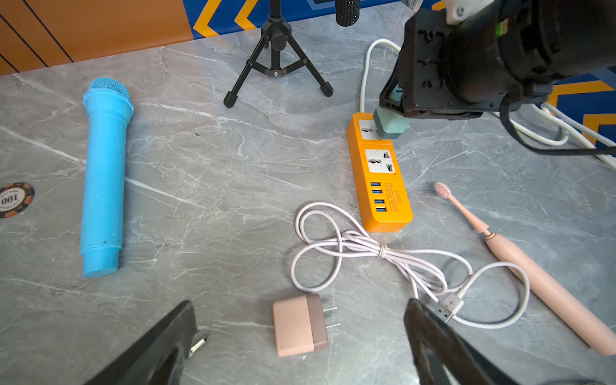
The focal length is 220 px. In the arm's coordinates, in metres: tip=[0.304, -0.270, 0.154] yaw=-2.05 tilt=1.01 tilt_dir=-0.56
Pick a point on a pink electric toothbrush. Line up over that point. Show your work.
Pink electric toothbrush: at (533, 269)
Spot straight below the gripper: (286, 317)
Offset right in the picture: about 0.277 m
Offset up in the picture: about 0.042 m
Picture right, in the arm's axes = (cos(yaw), sin(yaw)) = (cos(-2.05), sin(-2.05)) = (-0.461, -0.887)
Picture up, in the arm's axes = (-sin(yaw), cos(yaw)) = (0.887, -0.461)
Move = offset right * picture right + offset up * picture up = 0.277 * (-0.461, -0.887) + 0.042 * (0.887, -0.461) = (-0.090, -0.265) m
New position = tip + move = (0.304, -0.270) + (-0.090, -0.265) = (0.214, -0.535) m
Distance to move = sqrt((-0.090)^2 + (-0.265)^2) = 0.280 m
Lined up before the move (within 0.02 m)? 0.280 >= 0.02, so no
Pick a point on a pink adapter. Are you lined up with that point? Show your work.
Pink adapter: at (300, 324)
Spot straight below the gripper: (286, 317)
Offset right in the picture: about 0.013 m
Offset up in the picture: about -0.005 m
Picture right, in the arm's axes = (cos(yaw), sin(yaw)) = (cos(-2.05), sin(-2.05)) = (-0.461, -0.887)
Picture up, in the arm's axes = (-sin(yaw), cos(yaw)) = (0.887, -0.461)
Move = offset right * picture right + offset up * picture up = 0.013 * (-0.461, -0.887) + (-0.005) * (0.887, -0.461) = (-0.010, -0.009) m
New position = tip + move = (0.304, -0.270) + (-0.010, -0.009) = (0.294, -0.279) m
Distance to move = sqrt((-0.010)^2 + (-0.009)^2) = 0.013 m
Lined up (within 0.02 m)? 0.013 < 0.02, so yes
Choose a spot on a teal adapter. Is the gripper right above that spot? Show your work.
Teal adapter: at (389, 125)
Spot straight below the gripper: (286, 317)
Offset right in the picture: about 0.113 m
Offset up in the picture: about 0.182 m
Picture right, in the arm's axes = (cos(yaw), sin(yaw)) = (cos(-2.05), sin(-2.05)) = (-0.461, -0.887)
Picture up, in the arm's axes = (-sin(yaw), cos(yaw)) = (0.887, -0.461)
Move = offset right * picture right + offset up * picture up = 0.113 * (-0.461, -0.887) + 0.182 * (0.887, -0.461) = (0.109, -0.184) m
New position = tip + move = (0.304, -0.270) + (0.109, -0.184) = (0.413, -0.454) m
Distance to move = sqrt(0.109^2 + (-0.184)^2) = 0.214 m
Lined up (within 0.02 m)? 0.214 >= 0.02, so no
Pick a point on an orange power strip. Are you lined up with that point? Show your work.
Orange power strip: at (369, 220)
Spot straight below the gripper: (286, 317)
Offset right in the picture: about 0.095 m
Offset up in the picture: about 0.092 m
Picture right, in the arm's axes = (cos(yaw), sin(yaw)) = (cos(-2.05), sin(-2.05)) = (-0.461, -0.887)
Picture up, in the arm's axes = (-sin(yaw), cos(yaw)) = (0.887, -0.461)
Move = offset right * picture right + offset up * picture up = 0.095 * (-0.461, -0.887) + 0.092 * (0.887, -0.461) = (0.038, -0.127) m
New position = tip + move = (0.304, -0.270) + (0.038, -0.127) = (0.342, -0.397) m
Distance to move = sqrt(0.038^2 + (-0.127)^2) = 0.133 m
Lined up (within 0.02 m)? 0.133 >= 0.02, so no
